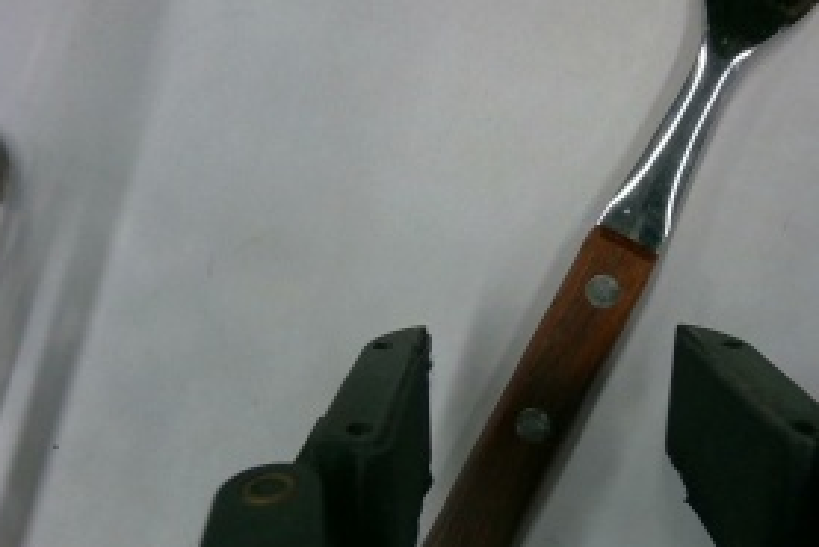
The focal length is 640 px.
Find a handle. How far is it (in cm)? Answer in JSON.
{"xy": [471, 542], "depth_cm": 11.8}
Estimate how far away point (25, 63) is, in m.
0.131
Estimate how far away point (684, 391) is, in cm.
9.4
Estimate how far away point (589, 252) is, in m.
0.115
